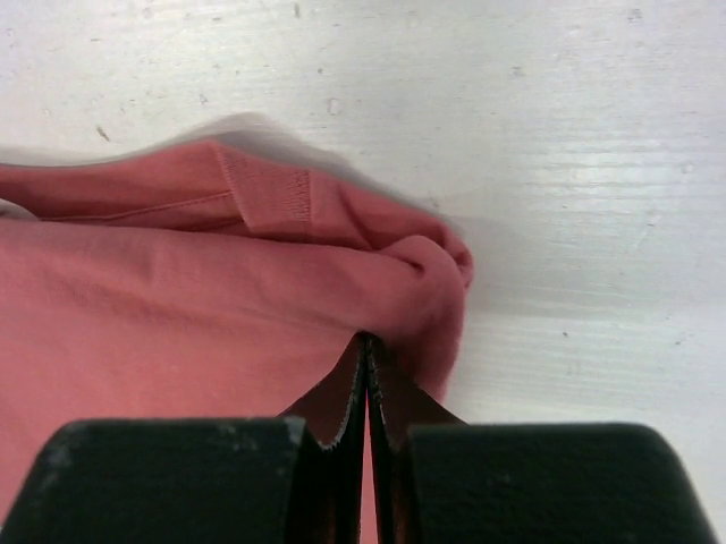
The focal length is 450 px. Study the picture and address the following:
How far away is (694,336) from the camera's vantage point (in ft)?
0.46

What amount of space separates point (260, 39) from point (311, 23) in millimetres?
15

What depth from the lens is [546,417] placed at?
0.17 m

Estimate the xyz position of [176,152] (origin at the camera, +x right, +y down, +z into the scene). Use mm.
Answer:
(-58, -38, 132)

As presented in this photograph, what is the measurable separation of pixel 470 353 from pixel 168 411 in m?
0.12

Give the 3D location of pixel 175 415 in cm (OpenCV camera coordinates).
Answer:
(-8.0, 5.5, 18.0)

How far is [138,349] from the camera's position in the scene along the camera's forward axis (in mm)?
162

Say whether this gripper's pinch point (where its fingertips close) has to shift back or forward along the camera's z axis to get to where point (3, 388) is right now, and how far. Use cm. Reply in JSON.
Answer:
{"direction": "forward", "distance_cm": 4.2}

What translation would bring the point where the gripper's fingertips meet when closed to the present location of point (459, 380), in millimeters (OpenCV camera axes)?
(35, 21, 21)

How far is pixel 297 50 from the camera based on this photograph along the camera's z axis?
115 mm

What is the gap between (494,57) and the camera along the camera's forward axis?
0.352ft

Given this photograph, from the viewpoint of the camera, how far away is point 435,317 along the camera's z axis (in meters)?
0.14

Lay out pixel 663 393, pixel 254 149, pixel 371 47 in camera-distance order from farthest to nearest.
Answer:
1. pixel 663 393
2. pixel 254 149
3. pixel 371 47

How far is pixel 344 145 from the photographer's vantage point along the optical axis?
12.7 centimetres

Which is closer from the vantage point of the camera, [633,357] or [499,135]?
[499,135]

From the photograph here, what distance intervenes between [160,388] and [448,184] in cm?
13.3

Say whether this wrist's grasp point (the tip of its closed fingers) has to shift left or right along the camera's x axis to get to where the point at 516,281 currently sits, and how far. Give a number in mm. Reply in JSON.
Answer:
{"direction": "right", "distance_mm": 47}

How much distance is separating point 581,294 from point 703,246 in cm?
3.5

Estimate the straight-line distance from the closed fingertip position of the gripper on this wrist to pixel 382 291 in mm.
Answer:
23

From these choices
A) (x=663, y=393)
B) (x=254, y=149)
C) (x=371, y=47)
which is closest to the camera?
(x=371, y=47)

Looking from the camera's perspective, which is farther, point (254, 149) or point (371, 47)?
point (254, 149)

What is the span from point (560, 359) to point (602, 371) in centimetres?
1.5

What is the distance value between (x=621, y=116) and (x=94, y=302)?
6.63 inches

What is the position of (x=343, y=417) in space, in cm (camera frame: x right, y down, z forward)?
(-0.5, 2.5, 8.0)

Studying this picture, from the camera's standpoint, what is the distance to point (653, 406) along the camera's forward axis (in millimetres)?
160

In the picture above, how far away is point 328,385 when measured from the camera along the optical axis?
0.10 meters
